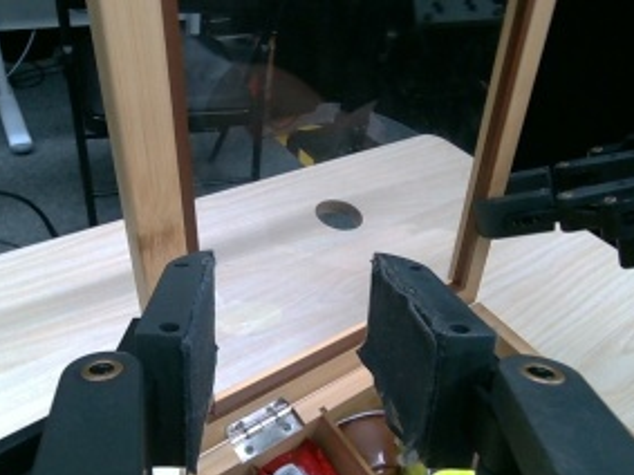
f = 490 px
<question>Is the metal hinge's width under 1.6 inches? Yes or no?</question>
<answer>yes</answer>
